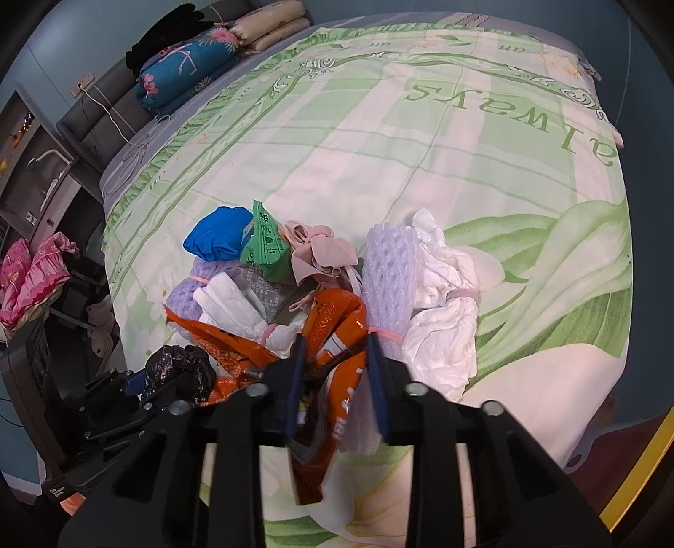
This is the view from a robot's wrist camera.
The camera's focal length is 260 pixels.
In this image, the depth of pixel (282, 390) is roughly 83 millimeters.
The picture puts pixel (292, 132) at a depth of 365 millimeters.
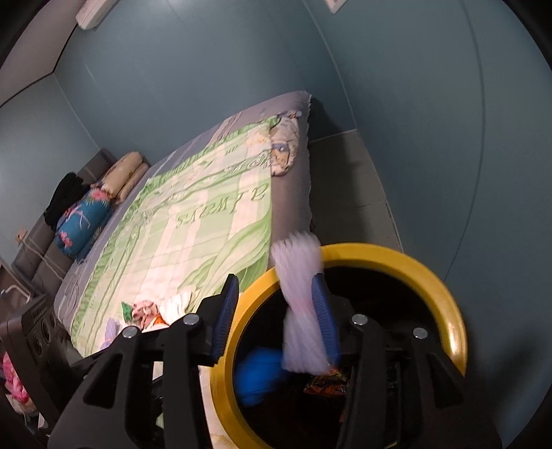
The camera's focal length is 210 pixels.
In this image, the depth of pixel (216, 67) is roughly 1265 millimeters.
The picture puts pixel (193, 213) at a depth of 627 millimeters.
